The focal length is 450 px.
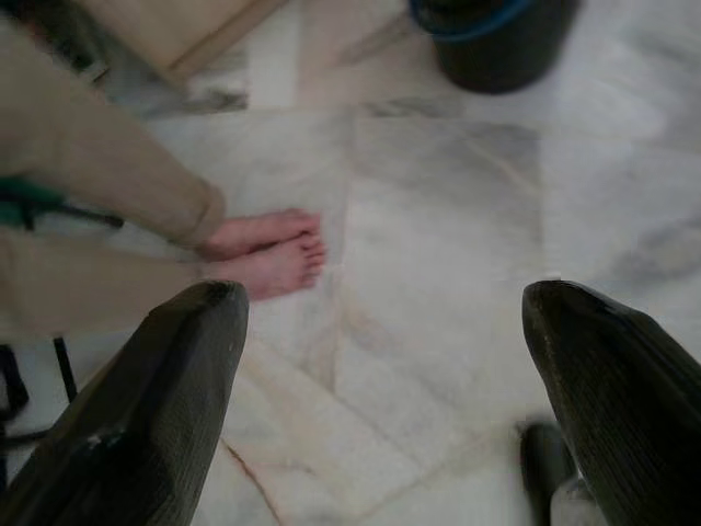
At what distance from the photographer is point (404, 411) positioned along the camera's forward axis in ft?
2.296

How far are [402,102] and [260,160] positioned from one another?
0.301 metres

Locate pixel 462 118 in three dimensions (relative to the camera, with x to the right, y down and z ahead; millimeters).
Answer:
(200, -265, 816)

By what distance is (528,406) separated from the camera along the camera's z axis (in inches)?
25.71

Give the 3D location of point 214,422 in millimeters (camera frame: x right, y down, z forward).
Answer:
(-26, 29, 81)

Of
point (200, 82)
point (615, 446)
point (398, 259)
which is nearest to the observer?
point (615, 446)

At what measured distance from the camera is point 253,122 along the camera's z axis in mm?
908

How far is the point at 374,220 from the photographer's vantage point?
797 mm

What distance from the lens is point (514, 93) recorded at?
2.647 feet

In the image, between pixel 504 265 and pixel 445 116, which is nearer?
pixel 504 265

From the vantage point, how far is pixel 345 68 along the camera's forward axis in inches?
34.80

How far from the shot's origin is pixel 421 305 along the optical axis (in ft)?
2.405

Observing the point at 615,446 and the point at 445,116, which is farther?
the point at 445,116

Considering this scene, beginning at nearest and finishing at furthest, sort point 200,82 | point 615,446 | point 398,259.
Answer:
point 615,446 → point 398,259 → point 200,82

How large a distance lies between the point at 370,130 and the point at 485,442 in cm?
57.5

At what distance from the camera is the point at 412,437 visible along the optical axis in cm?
68.8

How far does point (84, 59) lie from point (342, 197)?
2.319 ft

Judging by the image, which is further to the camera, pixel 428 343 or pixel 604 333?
pixel 428 343

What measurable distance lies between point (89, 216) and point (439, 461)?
79.7 centimetres

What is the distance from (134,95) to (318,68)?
44.4 cm

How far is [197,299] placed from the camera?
8.0cm

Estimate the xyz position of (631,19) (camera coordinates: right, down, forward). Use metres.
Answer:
(0.509, -0.447, 0.810)

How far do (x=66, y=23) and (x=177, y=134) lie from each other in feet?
1.135
